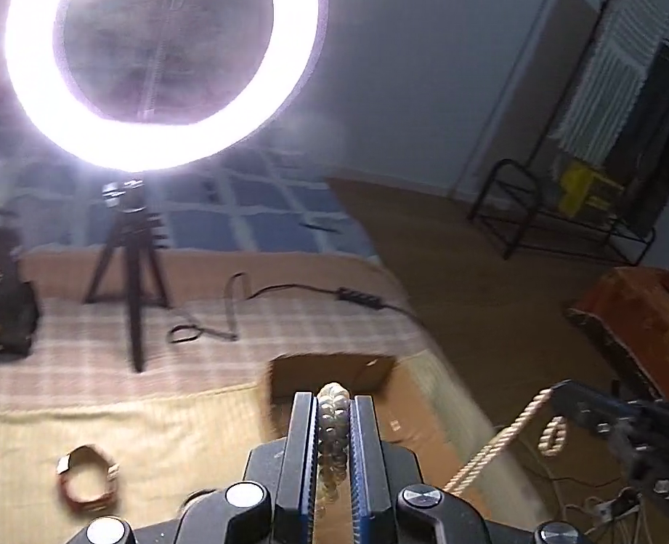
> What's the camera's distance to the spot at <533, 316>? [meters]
1.609 meters, roughly.
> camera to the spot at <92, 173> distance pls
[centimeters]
I'd estimate 76.9 centimeters.
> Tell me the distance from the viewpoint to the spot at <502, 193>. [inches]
Maybe 96.3 inches.
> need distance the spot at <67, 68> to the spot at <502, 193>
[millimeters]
About 2476 millimeters apart.
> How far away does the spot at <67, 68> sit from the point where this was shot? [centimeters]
Close to 28.9 centimeters.
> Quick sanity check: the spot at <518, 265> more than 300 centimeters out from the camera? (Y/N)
N
